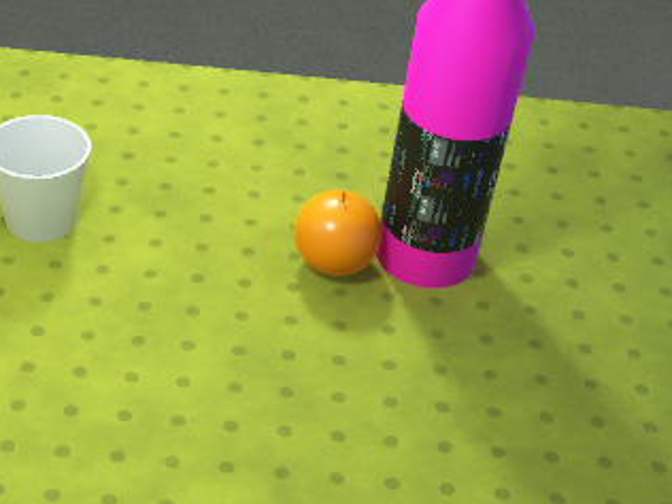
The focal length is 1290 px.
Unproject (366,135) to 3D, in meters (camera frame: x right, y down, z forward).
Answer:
(0.030, -0.114, 1.271)

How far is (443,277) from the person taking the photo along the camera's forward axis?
1104 mm

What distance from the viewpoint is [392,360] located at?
40.89 inches

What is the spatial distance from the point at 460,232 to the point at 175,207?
0.851ft

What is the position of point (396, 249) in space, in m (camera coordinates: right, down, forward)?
(0.051, -0.002, 1.099)

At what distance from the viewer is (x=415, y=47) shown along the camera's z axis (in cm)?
99.6

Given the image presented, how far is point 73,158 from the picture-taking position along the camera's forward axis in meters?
1.108

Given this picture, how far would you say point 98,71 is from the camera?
51.32 inches

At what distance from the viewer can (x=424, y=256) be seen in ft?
3.569

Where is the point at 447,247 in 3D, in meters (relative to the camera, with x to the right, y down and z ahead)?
(0.092, -0.003, 1.082)

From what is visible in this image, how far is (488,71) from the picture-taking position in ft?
3.184

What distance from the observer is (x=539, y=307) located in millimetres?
1108

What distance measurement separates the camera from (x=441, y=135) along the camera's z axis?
101.0cm
